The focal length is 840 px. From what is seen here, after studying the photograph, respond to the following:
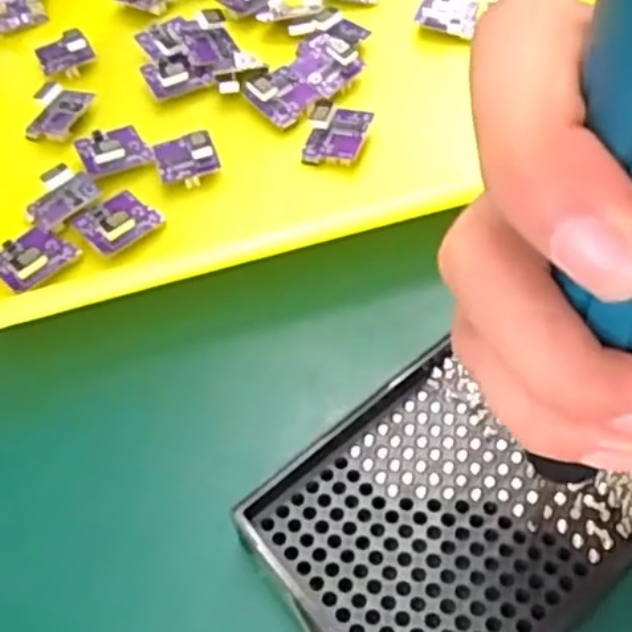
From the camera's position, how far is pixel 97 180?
35.6 cm

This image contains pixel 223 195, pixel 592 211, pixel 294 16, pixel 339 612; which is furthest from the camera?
pixel 294 16

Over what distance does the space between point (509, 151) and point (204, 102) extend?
283 mm

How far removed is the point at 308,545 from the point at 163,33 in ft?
0.830

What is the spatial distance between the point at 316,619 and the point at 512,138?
17.1 cm

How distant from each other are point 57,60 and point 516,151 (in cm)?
33.4

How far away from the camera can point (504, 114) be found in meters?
0.123

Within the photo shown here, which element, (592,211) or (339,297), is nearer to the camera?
(592,211)

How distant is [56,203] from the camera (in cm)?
35.1

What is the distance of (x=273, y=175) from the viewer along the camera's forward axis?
1.191ft

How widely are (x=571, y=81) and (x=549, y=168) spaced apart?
1.4 cm

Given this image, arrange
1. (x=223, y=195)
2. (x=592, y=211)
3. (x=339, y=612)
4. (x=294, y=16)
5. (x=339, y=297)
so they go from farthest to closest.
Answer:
(x=294, y=16), (x=223, y=195), (x=339, y=297), (x=339, y=612), (x=592, y=211)

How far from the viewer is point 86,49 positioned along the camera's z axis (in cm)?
40.4

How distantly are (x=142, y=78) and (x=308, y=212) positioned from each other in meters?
0.110

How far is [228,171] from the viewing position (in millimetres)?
362

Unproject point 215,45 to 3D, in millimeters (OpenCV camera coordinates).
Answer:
(-48, -128, 397)

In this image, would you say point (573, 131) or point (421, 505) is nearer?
point (573, 131)

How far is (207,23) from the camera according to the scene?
392 millimetres

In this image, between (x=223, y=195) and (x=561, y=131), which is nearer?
(x=561, y=131)

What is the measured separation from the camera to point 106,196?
1.152 feet

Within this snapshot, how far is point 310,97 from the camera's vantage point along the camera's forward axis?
1.237 ft

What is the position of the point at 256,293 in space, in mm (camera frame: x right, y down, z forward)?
(-23, -9, 323)

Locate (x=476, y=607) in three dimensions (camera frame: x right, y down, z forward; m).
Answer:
(0.046, 0.084, 0.245)
